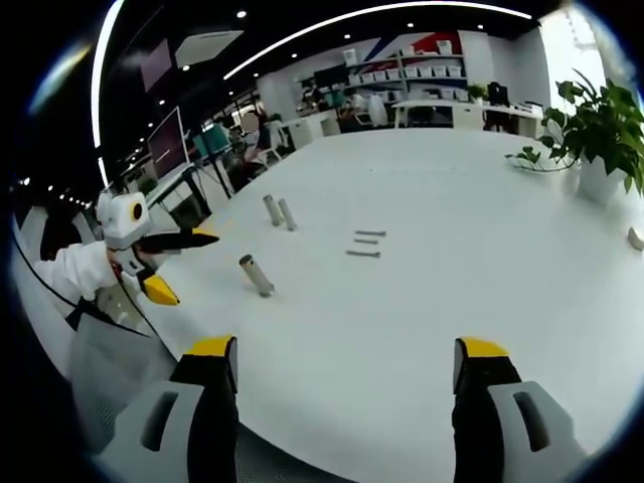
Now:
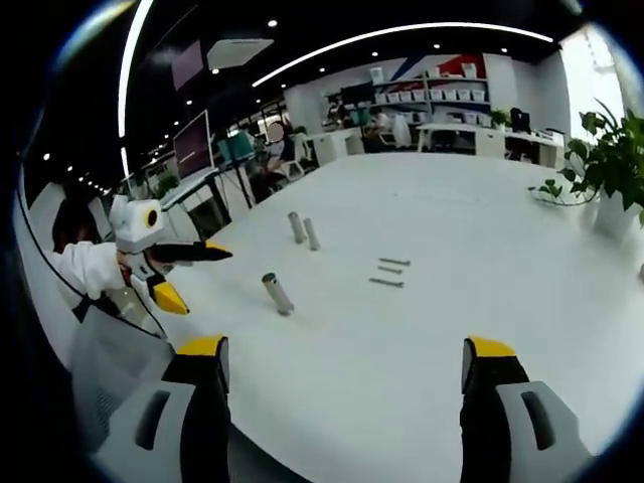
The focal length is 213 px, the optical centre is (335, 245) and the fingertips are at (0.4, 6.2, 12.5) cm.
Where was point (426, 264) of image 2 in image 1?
[402, 235]
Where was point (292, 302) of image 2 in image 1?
[271, 282]
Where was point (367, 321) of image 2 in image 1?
[346, 294]
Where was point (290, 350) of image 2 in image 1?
[273, 330]
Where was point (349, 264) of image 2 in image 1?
[325, 240]
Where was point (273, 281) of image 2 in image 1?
[250, 262]
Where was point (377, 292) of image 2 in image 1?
[354, 265]
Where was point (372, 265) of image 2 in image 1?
[348, 238]
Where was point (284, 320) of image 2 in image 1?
[265, 301]
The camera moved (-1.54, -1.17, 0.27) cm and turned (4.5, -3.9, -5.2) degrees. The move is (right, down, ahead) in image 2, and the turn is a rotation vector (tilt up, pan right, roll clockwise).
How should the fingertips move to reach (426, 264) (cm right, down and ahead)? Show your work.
In image 1: (402, 235)
Lens distortion: small
Corrected for the turn = (402, 235) rotated by (-4.5, 3.9, 5.2) degrees = (418, 259)
Disparity in x = 418 - 426 = -8 px, too small to triangulate
Estimated depth ≈ 30.9 cm
Right of the camera ≈ 14.1 cm
Down from the camera ≈ 2.9 cm
Offset = (right, down, depth) - fingertips = (14.1, 2.9, 30.9) - (0.4, 6.2, 12.5) = (13.7, -3.3, 18.4) cm
If I closed now, would that point be between the fingertips? no
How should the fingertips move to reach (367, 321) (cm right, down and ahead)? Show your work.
In image 1: (346, 294)
Lens distortion: too large to triangulate
Estimated depth ≈ 24.8 cm
Right of the camera ≈ 4.0 cm
Down from the camera ≈ 9.3 cm
Offset = (right, down, depth) - fingertips = (4.0, 9.3, 24.8) - (0.4, 6.2, 12.5) = (3.6, 3.1, 12.3) cm
If I closed now, would that point be between the fingertips? no
